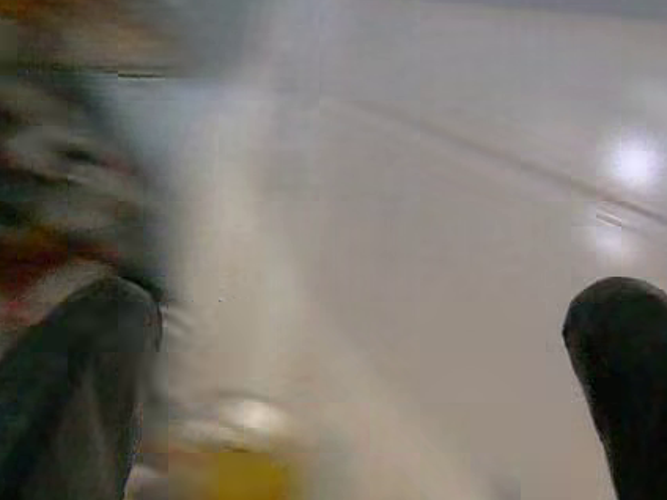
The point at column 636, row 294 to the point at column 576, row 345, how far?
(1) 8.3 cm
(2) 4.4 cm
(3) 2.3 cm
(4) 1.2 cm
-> (4) 1.2 cm
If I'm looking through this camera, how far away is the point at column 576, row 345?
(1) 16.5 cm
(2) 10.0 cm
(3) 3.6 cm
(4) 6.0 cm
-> (2) 10.0 cm
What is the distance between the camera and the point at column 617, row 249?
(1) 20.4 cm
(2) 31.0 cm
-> (2) 31.0 cm
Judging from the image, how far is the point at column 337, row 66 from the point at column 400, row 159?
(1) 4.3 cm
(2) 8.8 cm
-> (2) 8.8 cm
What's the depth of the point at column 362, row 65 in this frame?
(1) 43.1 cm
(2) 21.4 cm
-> (1) 43.1 cm
